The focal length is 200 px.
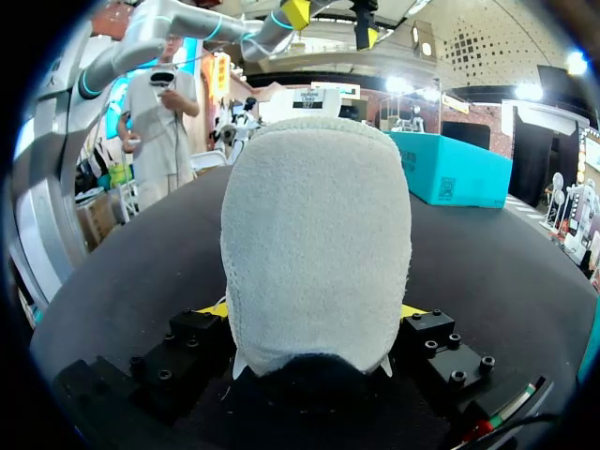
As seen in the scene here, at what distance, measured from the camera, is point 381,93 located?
15.996ft

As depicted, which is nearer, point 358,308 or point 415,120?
point 358,308

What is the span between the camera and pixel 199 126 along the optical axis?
11.210ft

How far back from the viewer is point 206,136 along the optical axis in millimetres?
3788

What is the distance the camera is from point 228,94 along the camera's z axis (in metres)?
3.721

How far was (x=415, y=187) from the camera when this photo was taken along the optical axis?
389 millimetres

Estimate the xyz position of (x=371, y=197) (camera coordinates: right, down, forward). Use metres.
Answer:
(0.017, -0.010, 0.055)

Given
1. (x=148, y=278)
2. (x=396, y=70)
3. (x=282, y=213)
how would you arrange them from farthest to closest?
(x=396, y=70) → (x=148, y=278) → (x=282, y=213)

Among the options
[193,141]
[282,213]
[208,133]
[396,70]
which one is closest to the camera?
[282,213]

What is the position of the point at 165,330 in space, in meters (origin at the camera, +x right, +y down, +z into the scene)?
(-0.115, 0.078, 0.107)

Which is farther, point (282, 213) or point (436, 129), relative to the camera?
point (436, 129)

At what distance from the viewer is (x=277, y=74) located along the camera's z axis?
515.5 cm

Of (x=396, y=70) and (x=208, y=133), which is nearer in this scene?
(x=208, y=133)

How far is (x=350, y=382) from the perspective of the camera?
4.3 cm

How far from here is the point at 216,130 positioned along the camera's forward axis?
359.6 cm

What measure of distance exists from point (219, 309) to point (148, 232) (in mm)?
287

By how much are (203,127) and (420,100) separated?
19.766 feet

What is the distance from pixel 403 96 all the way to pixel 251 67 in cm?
506.2

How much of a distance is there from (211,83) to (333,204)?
5.141m

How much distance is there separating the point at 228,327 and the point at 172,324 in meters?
0.027

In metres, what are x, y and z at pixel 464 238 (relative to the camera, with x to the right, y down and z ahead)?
(0.222, 0.012, 0.228)

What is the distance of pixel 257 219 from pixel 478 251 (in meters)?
0.279

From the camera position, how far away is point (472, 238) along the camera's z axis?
227 millimetres
